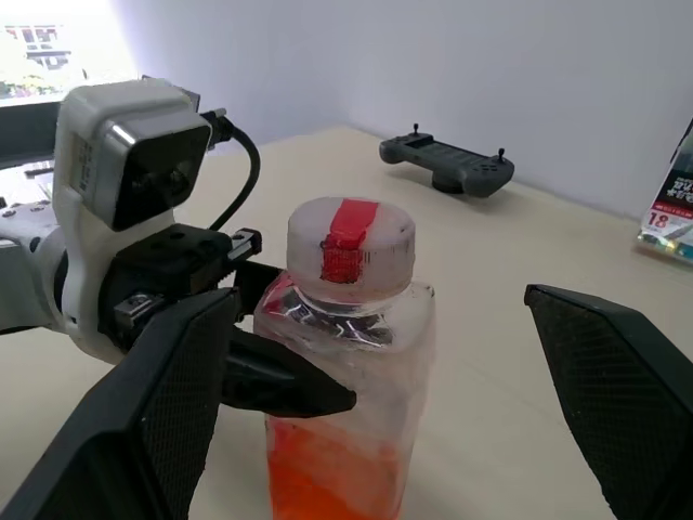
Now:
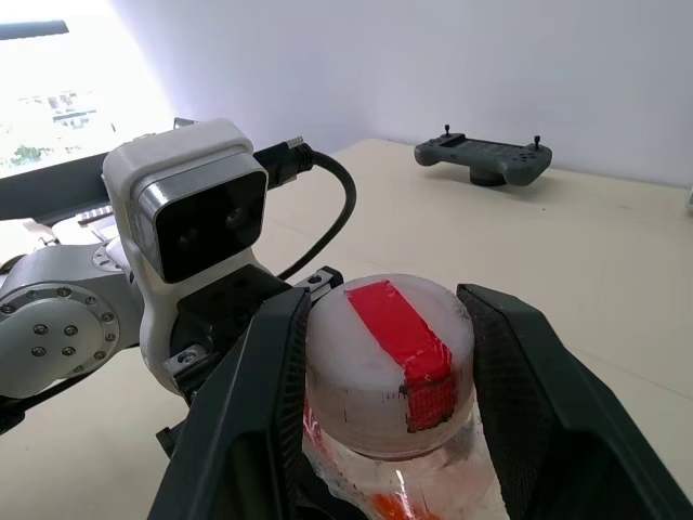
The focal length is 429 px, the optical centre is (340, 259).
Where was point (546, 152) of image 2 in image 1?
[508, 166]
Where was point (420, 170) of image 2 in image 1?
[384, 167]
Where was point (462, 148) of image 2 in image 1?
[427, 151]
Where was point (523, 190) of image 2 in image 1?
[481, 201]
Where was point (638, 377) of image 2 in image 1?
[543, 414]
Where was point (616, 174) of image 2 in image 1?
[575, 199]
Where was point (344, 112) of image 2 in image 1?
[321, 94]
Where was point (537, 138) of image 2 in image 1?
[501, 150]
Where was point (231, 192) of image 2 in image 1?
moved
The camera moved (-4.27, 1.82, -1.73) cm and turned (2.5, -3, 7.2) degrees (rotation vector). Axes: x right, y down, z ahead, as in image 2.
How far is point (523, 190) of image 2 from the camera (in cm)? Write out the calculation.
In image 1: (481, 201)
Lens distortion: small
Without the rotation = (481, 201) rotated by (-2.5, 3, -7.2) degrees = (498, 200)
Disparity in x = 498 - 523 = -25 px
Pixels from centre = 498 - 340 = 158 px
Depth = (focal length * move right - pixels from centre * move ahead) / disparity = (429 * (-4.27) - 158 * (-1.73)) / (-25) = (-1831.83 - (-273.34)) / (-25) = -1558.49 / (-25) = 62.3 cm
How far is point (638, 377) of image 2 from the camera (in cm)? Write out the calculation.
In image 1: (543, 414)
Lens distortion: small
Without the rotation = (543, 414) rotated by (-2.5, 3, -7.2) degrees = (595, 411)
Disparity in x = 595 - 638 = -43 px
Pixels from centre = 595 - 340 = 255 px
Depth = (focal length * move right - pixels from centre * move ahead) / disparity = (429 * (-4.27) - 255 * (-1.73)) / (-43) = (-1831.83 - (-441.15)) / (-43) = -1390.68 / (-43) = 32.3 cm
